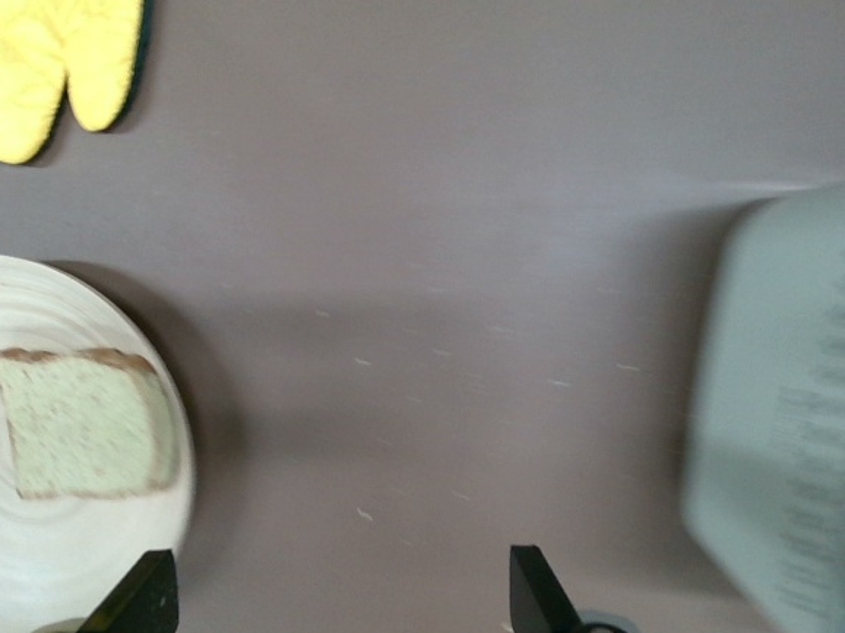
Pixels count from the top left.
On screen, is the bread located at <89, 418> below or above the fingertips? above
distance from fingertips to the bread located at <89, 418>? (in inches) around 12.4 inches
